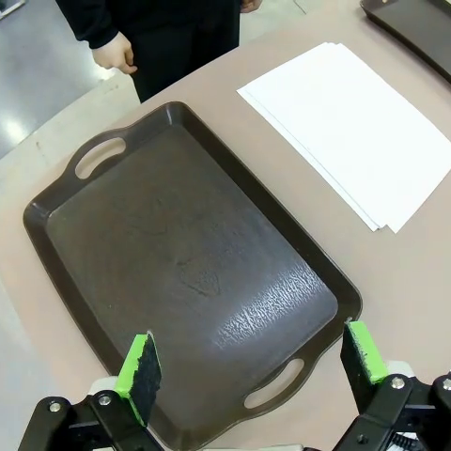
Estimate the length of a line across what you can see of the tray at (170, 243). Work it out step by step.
Real size ~ 29.3 cm
Opposite edges: (95, 352), (272, 195)
Apparent size = sqrt((272 - 95)**2 + (352 - 195)**2) = 237 px
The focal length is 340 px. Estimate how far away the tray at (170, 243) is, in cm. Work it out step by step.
Distance from the camera = focal length * real size / apparent size = 340 * 29.3 / 237 = 42.0 cm
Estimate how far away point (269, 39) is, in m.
0.533
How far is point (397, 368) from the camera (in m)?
0.098
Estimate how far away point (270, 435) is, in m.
0.362
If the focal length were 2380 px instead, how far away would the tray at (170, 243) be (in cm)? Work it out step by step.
Distance from the camera = focal length * real size / apparent size = 2380 * 29.3 / 237 = 294.2 cm
